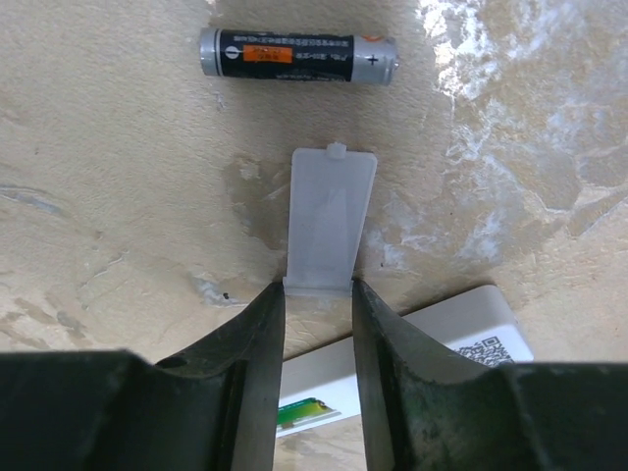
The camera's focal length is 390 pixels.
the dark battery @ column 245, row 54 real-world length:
42 mm
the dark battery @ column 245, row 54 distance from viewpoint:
81 mm
